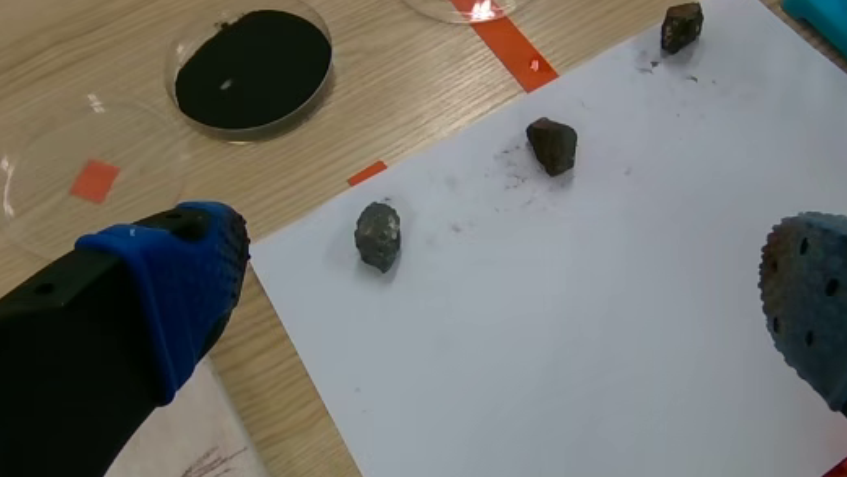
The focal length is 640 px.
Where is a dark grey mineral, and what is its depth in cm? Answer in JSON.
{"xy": [377, 235], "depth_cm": 27.3}
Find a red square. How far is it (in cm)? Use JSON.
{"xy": [91, 186], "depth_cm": 30.8}
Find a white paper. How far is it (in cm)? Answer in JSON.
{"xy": [561, 396], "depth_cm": 26.1}
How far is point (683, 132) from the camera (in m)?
0.309
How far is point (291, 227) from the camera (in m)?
0.296
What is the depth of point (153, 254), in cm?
8.9
